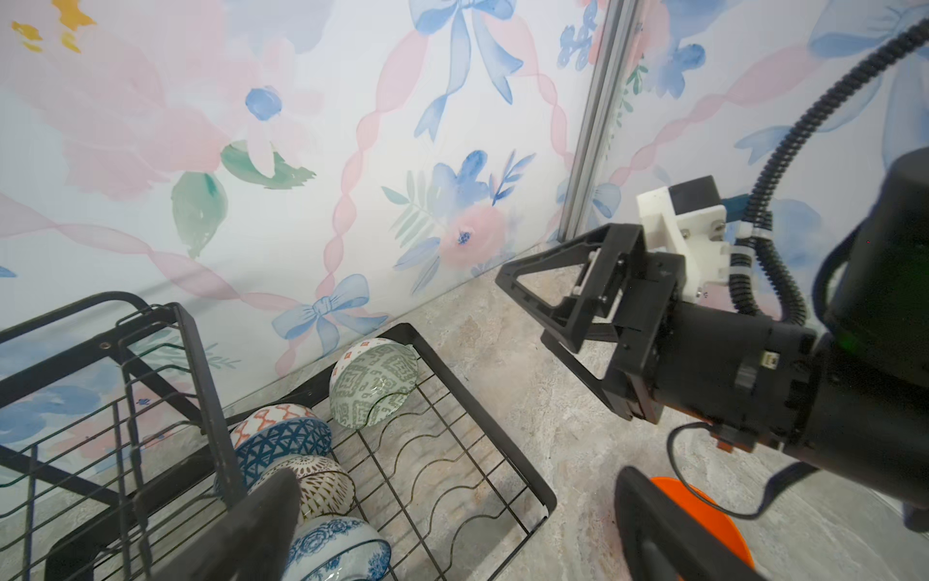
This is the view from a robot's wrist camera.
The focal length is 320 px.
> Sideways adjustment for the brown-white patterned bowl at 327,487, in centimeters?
12.6 centimeters left, more or less.
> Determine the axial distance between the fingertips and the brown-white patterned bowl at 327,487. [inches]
Around 5.9 inches to go.
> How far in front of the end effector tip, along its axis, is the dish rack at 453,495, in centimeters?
The dish rack at 453,495 is 17.8 centimeters ahead.
